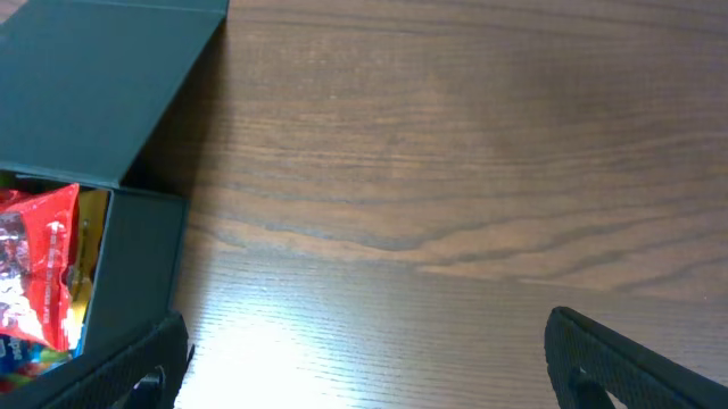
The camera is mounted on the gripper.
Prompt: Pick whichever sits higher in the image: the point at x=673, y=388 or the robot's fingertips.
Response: the robot's fingertips

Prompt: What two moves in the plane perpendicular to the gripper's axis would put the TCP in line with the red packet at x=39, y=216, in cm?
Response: left 21 cm, down 4 cm

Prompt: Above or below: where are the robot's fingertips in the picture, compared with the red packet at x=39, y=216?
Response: below

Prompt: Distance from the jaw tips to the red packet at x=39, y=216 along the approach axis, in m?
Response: 0.14 m

